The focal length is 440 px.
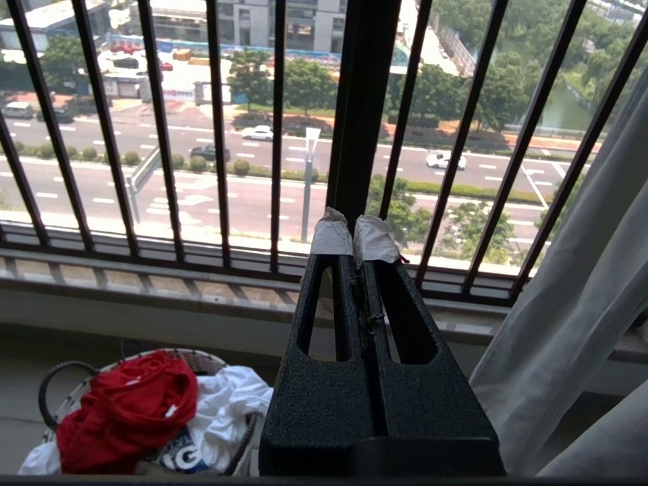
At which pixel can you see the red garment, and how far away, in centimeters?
(126, 411), 72.6 centimeters

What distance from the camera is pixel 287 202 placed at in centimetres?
108.7

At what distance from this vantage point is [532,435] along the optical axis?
25.78 inches

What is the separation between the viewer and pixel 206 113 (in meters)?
0.937

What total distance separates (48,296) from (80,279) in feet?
0.385

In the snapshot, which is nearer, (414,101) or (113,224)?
(414,101)

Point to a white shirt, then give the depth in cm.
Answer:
[227, 406], 80.3 cm

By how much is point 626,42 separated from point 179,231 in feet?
3.330

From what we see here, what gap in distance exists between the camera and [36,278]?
1.145 m

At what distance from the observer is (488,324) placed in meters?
1.132

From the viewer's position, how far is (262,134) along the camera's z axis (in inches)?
37.89

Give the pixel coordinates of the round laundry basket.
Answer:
[63, 368]

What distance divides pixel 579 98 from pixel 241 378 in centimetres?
85.7

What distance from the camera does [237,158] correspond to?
100.5cm

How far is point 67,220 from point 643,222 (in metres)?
1.256

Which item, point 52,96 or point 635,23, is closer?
point 635,23

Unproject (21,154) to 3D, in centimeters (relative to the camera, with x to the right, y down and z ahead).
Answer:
(-73.5, -21.4, 104.1)

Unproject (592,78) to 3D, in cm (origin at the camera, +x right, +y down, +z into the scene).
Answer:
(50.5, -30.9, 83.0)

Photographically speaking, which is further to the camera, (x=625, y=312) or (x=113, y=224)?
(x=113, y=224)

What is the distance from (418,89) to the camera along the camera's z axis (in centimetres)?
86.8
